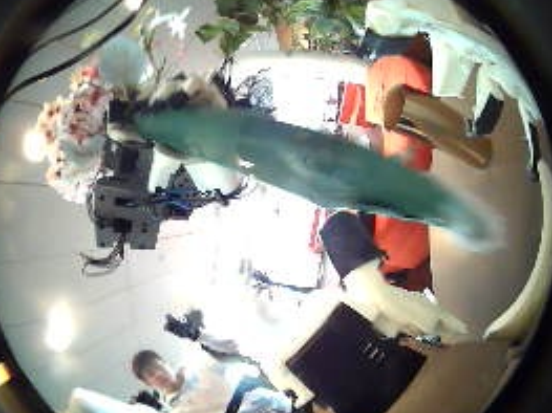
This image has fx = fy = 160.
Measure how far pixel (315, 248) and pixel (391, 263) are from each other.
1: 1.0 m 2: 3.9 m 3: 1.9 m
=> 2
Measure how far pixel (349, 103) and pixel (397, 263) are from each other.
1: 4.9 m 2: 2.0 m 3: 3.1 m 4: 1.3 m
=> 3
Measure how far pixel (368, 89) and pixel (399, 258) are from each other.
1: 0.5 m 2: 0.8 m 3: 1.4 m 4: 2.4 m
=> 4
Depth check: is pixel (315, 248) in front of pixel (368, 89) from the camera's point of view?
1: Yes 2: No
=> 2
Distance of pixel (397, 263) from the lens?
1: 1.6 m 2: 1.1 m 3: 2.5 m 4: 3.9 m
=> 2
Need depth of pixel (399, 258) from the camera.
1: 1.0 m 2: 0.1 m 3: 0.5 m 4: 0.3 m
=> 1
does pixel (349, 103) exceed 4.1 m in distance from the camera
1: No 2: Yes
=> 1
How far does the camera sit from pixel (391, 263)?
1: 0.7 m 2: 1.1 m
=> 2
